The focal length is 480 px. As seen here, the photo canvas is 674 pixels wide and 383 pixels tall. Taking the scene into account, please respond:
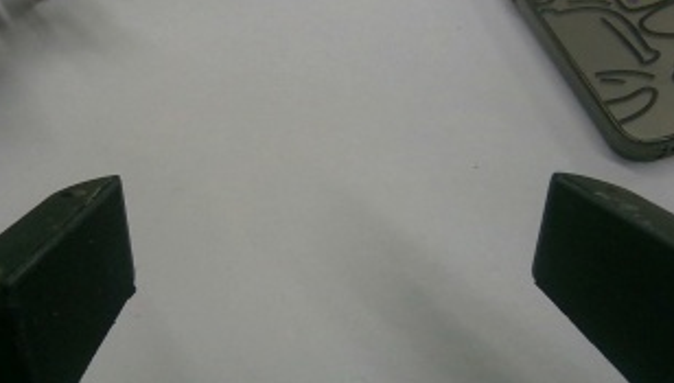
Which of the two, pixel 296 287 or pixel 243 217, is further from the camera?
pixel 243 217

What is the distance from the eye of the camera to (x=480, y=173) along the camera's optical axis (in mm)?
179

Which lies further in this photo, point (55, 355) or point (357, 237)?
point (357, 237)

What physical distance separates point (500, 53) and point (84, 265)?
19.0 cm

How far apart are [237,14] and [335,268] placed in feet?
0.62

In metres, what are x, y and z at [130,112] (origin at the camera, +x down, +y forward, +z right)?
(-0.045, 0.261, -0.117)

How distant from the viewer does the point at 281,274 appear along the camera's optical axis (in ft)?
0.58

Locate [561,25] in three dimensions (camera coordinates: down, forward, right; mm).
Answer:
(-66, 197, 88)

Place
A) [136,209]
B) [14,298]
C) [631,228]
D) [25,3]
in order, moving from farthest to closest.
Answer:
[25,3] > [136,209] > [631,228] > [14,298]

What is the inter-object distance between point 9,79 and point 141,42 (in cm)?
11.0

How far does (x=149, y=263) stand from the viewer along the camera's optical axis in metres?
0.20

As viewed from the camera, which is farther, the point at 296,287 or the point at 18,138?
the point at 18,138

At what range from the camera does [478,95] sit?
7.94 inches

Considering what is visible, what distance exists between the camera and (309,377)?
15.1cm

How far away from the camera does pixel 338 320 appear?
0.527ft

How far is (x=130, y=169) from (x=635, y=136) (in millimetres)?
214

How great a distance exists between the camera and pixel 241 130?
22.9 cm

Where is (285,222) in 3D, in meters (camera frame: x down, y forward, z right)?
(0.012, 0.190, -0.021)

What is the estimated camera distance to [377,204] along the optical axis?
0.601 feet

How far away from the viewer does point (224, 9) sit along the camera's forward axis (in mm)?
295

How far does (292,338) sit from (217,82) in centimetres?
15.3

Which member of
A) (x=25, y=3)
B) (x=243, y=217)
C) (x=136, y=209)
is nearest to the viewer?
(x=243, y=217)

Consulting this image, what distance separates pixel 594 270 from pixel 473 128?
112mm
